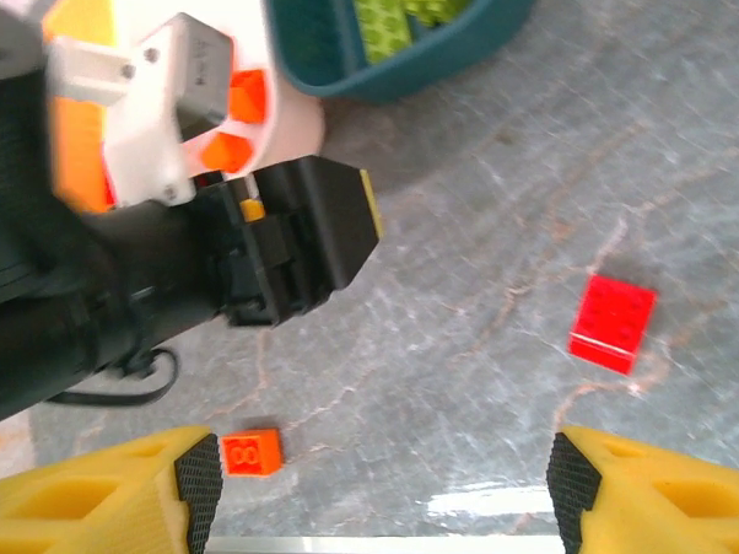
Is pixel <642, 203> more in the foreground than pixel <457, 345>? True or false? True
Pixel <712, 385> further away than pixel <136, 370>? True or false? True
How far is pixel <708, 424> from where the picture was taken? Roughly 22.9 centimeters.
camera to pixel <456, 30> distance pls I'd estimate 23.0 centimeters.
